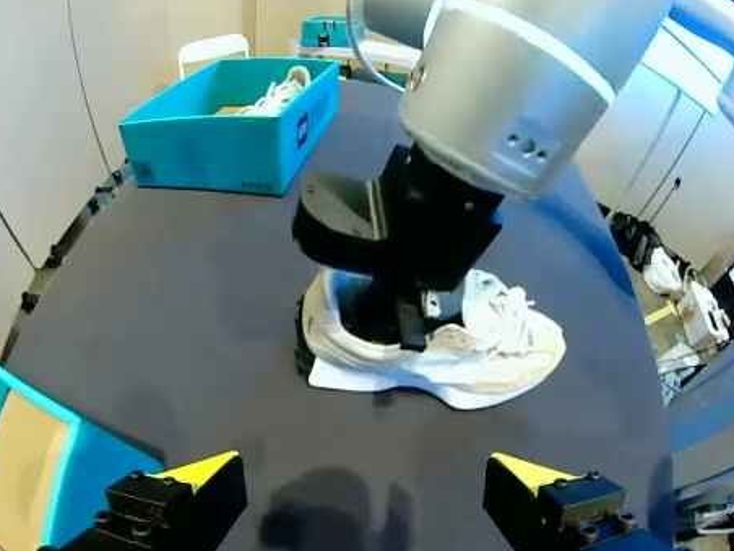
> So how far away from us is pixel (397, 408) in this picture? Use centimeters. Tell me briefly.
Depth: 32.2 centimeters.
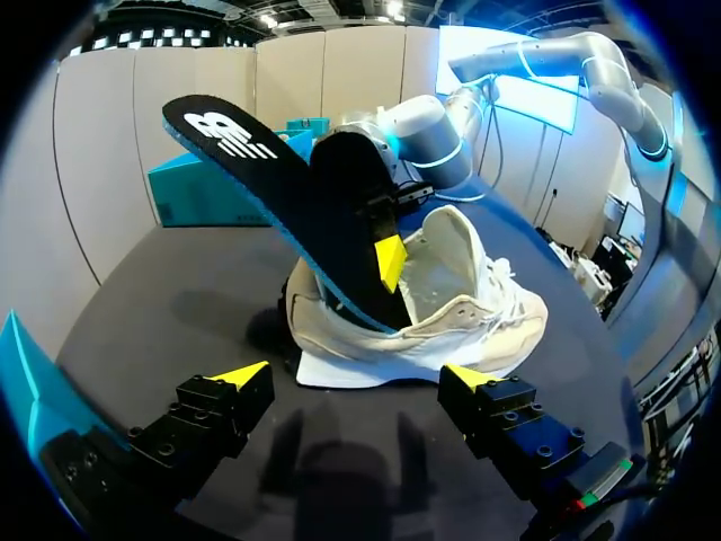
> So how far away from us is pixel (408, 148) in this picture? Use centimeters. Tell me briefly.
Depth: 29.0 centimeters.
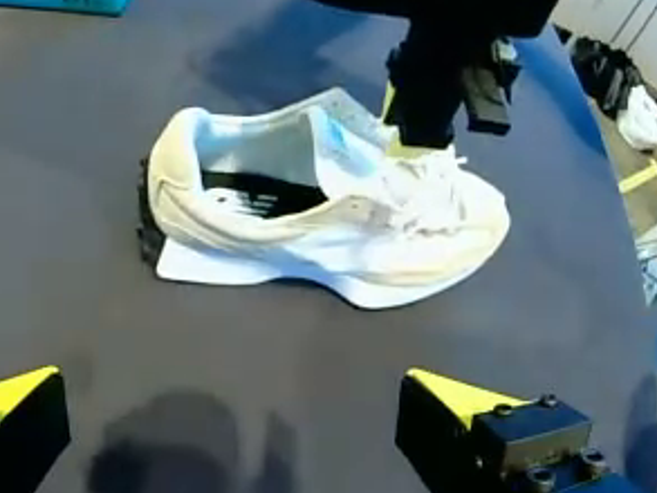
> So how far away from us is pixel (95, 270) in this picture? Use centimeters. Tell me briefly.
Depth: 31.4 centimeters.
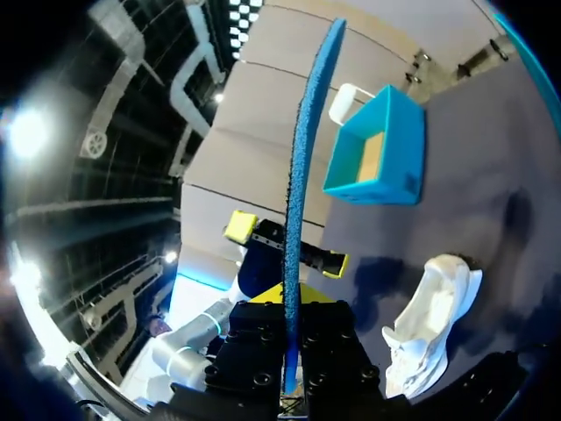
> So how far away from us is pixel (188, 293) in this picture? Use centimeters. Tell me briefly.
Depth: 173.5 centimeters.
